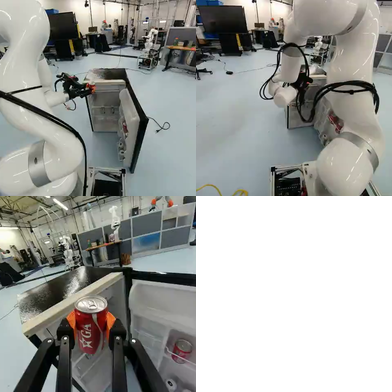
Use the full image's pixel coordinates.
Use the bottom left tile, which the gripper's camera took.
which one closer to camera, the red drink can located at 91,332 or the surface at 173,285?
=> the red drink can located at 91,332
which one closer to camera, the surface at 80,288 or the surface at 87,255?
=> the surface at 80,288
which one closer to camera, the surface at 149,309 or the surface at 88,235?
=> the surface at 149,309
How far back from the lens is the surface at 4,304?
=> Maybe 2.50m.
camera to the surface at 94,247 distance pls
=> 2.98m.
